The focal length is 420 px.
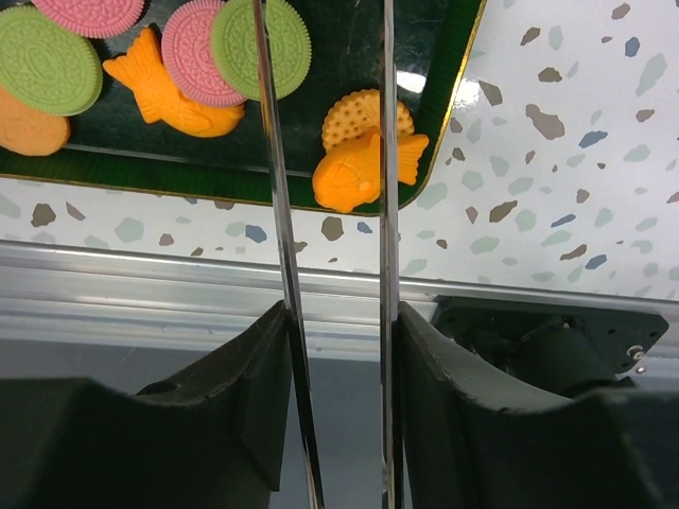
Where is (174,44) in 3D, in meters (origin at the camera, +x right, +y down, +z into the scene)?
(-0.075, -0.094, 0.179)

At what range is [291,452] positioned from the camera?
17.08 inches

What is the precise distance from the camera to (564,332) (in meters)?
0.323

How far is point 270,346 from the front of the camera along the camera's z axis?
0.100 metres

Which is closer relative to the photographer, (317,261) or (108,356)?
(317,261)

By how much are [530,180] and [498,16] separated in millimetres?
100

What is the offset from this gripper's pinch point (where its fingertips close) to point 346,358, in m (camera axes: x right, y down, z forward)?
(0.000, 0.064, 0.200)

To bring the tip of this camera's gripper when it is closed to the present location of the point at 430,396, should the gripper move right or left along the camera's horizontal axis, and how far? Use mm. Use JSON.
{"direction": "right", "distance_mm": 17}

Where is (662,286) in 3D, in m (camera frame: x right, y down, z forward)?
(0.251, 0.021, 0.329)

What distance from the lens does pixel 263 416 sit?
0.277ft

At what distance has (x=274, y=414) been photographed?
0.320 ft

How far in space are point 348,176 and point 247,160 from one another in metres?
0.064

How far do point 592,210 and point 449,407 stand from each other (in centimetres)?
26.3

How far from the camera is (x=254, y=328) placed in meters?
0.115

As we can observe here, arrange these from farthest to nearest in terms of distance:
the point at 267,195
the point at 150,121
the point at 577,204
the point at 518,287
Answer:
the point at 518,287, the point at 577,204, the point at 267,195, the point at 150,121

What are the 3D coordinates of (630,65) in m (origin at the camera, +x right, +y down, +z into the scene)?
(0.151, -0.104, 0.219)

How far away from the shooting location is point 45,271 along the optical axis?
0.275 metres

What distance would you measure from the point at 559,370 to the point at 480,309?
6.9cm

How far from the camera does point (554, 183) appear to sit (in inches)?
10.34

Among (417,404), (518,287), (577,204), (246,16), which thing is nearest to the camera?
(417,404)

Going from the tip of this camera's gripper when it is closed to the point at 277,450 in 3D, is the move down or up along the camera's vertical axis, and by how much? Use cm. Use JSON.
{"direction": "down", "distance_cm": 2.9}

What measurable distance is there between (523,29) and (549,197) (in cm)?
10.7

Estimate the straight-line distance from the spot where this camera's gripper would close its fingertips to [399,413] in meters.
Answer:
0.042

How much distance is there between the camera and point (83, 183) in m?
0.215

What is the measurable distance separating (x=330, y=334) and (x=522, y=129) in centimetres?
19.9

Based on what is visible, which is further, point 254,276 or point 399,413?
point 254,276

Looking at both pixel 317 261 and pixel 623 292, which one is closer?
pixel 317 261
